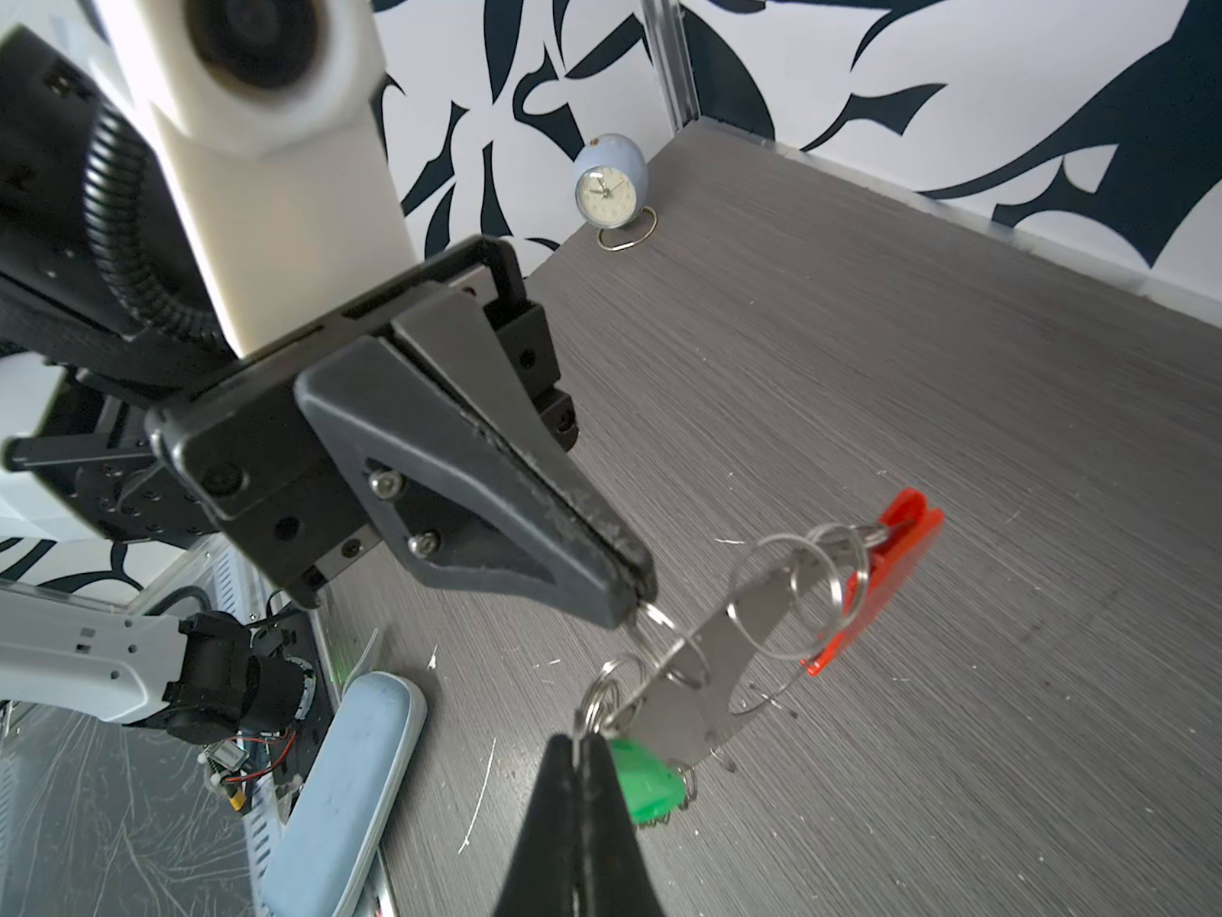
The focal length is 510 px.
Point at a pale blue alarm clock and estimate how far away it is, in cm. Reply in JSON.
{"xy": [608, 163], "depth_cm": 55.3}
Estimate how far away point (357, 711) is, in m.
0.45
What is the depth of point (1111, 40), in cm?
33.6
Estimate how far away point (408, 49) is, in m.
0.53
